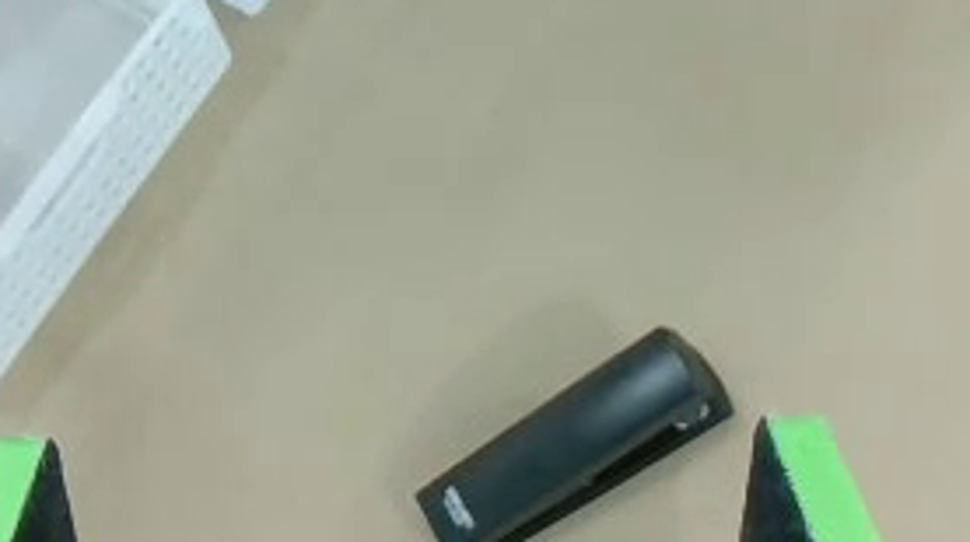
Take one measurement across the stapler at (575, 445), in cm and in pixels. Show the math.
Physical span ≈ 11.4 cm
Endpoints: (435, 533), (705, 365)
Apparent span = √((705 - 435)² + (533 - 365)²) = 318 px
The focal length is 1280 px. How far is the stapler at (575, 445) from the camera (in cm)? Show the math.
Depth = focal length · physical span / apparent span = 1280 · 11.4 / 318 = 45.9 cm
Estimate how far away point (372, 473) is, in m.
0.491
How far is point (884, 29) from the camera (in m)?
0.515
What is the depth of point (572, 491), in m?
0.428
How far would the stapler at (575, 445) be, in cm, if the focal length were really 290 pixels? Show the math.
Depth = focal length · physical span / apparent span = 290 · 11.4 / 318 = 10.4 cm
